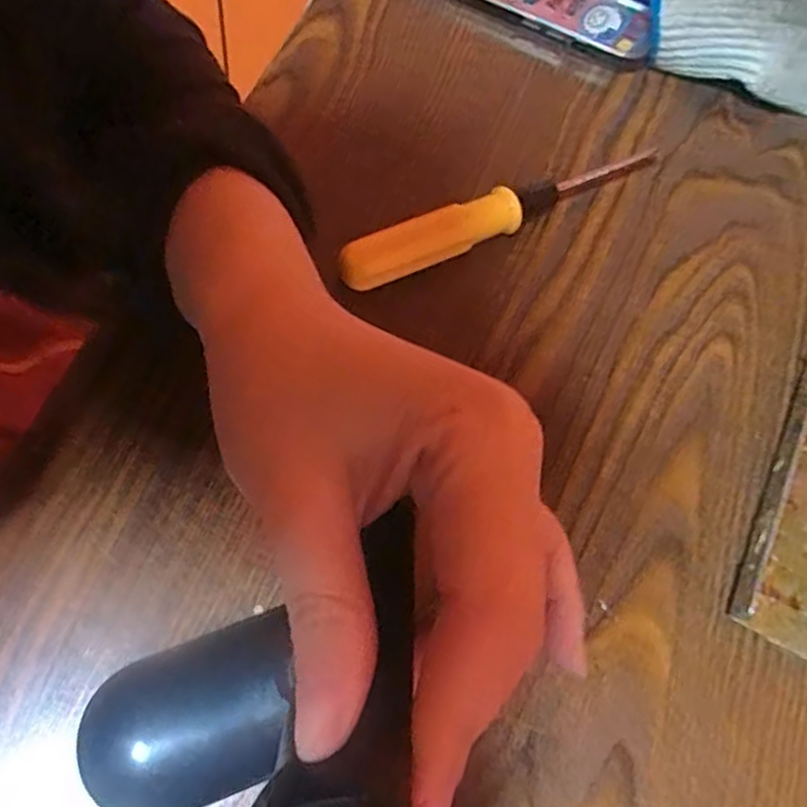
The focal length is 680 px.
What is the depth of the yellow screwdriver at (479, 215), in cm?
29.2
